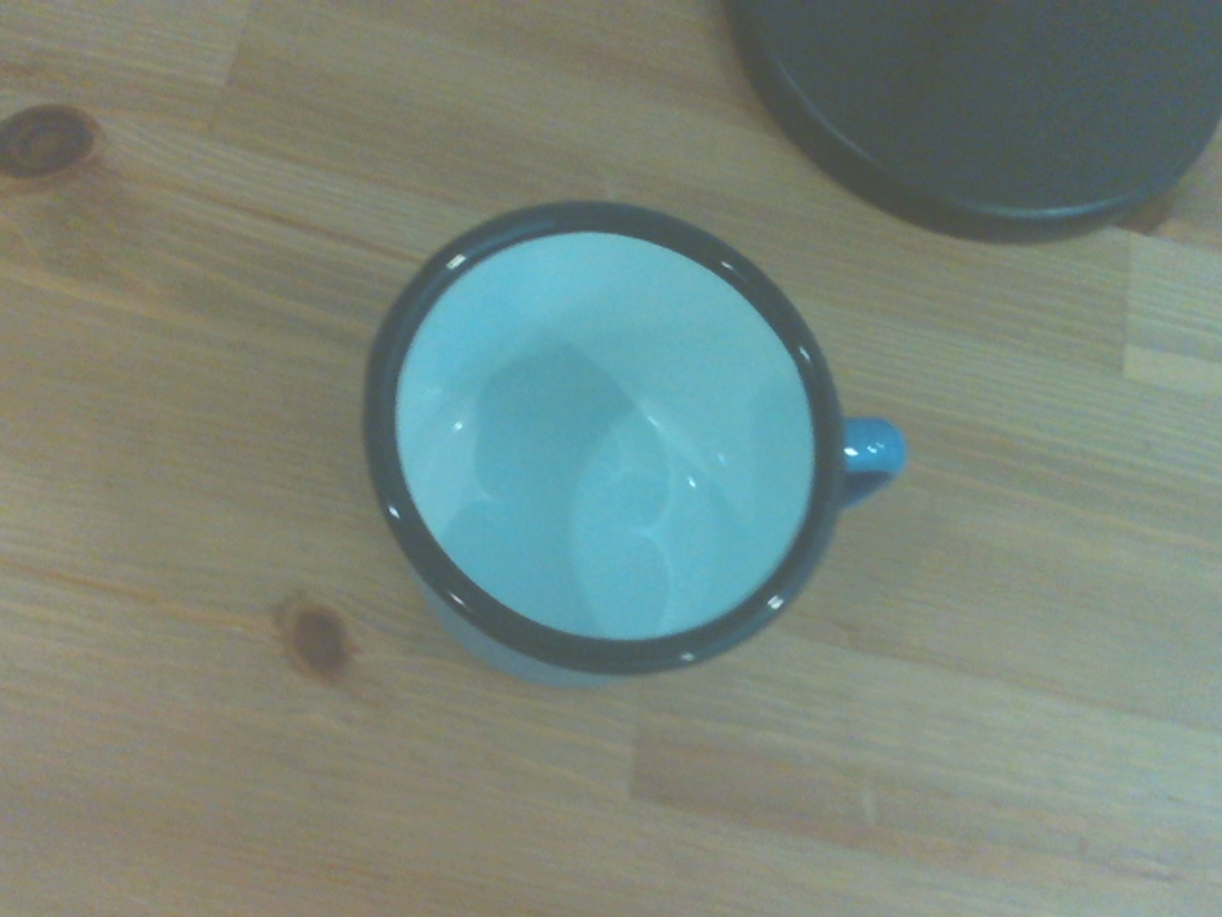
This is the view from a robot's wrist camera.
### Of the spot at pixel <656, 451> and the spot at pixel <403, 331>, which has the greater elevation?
spot at pixel <403, 331>

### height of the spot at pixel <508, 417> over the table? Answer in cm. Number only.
1.6

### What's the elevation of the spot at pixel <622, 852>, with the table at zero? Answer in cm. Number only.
0.0

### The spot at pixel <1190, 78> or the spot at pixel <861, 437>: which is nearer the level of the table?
spot at pixel <1190, 78>

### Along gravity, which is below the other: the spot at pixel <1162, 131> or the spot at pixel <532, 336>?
spot at pixel <1162, 131>

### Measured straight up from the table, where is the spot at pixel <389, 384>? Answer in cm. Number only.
8.3

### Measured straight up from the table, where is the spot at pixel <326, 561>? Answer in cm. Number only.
0.0

